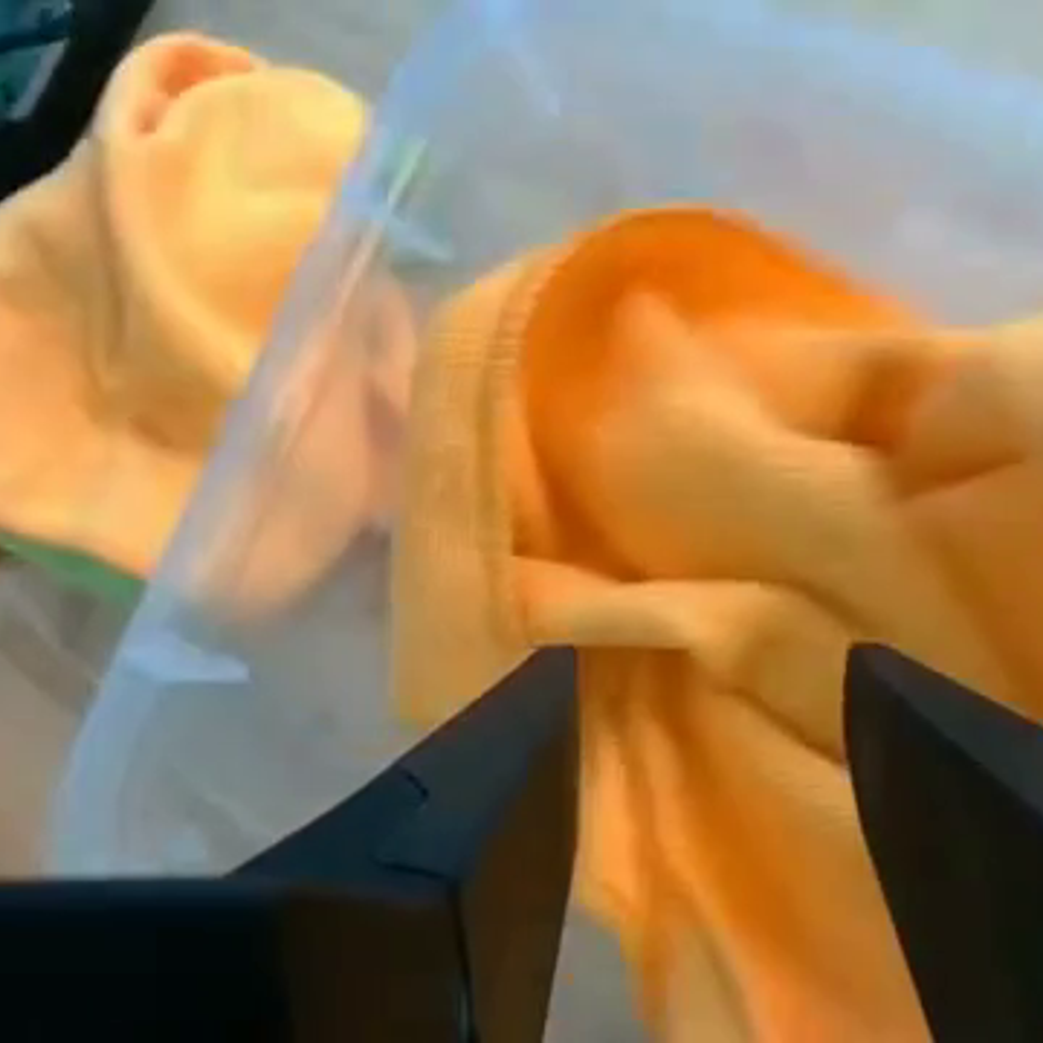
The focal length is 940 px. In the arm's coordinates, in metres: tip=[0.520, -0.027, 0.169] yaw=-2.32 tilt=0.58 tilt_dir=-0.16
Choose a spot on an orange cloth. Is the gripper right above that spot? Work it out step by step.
Orange cloth: at (911, 522)
Where the gripper would land: (799, 668)
Offset right in the image ≈ 0.018 m
Offset up in the image ≈ 0.022 m
Image right, in the arm's axes = (cos(yaw), sin(yaw)) = (cos(-2.32), sin(-2.32)) = (-0.681, -0.732)
Image up, in the arm's axes = (-sin(yaw), cos(yaw)) = (0.732, -0.681)
Move = offset right * image right + offset up * image up = 0.018 * (-0.681, -0.732) + 0.022 * (0.732, -0.681) = (0.004, -0.028) m
Target = tip + move = (0.520, -0.027) + (0.004, -0.028) = (0.524, -0.055) m
Distance to move = sqrt(0.004^2 + (-0.028)^2) = 0.028 m
Lined up (within 0.02 m)? 0.028 >= 0.02, so no
